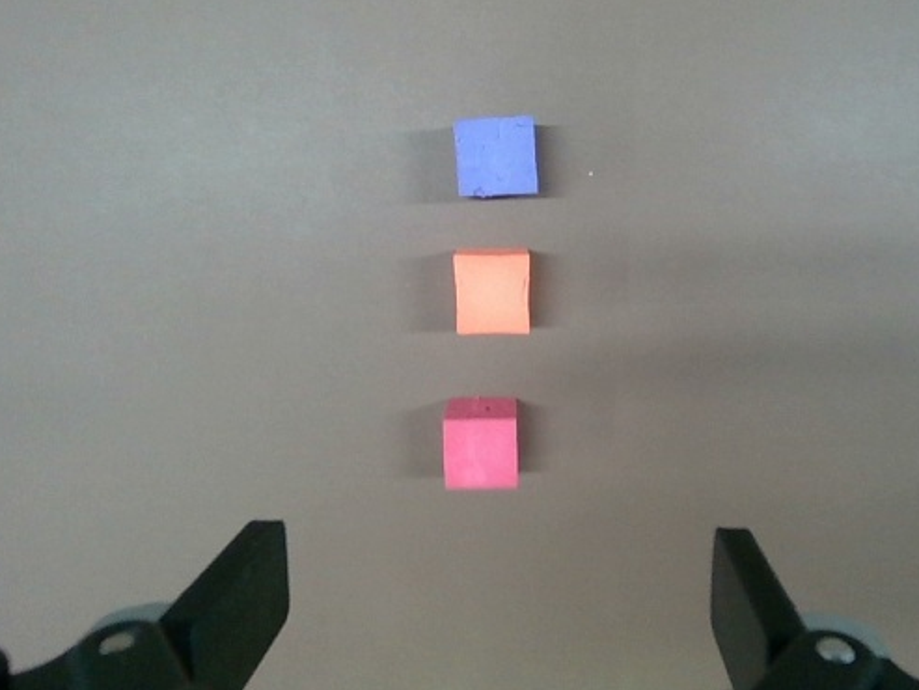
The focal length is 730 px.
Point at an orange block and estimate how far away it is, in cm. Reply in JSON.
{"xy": [489, 276], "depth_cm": 57.3}
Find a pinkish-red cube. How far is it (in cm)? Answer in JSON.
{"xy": [480, 422], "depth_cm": 58.6}
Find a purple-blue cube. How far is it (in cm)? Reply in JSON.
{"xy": [496, 148], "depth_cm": 55.7}
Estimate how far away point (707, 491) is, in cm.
66.6
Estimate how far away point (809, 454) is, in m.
0.67
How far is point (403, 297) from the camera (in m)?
0.63
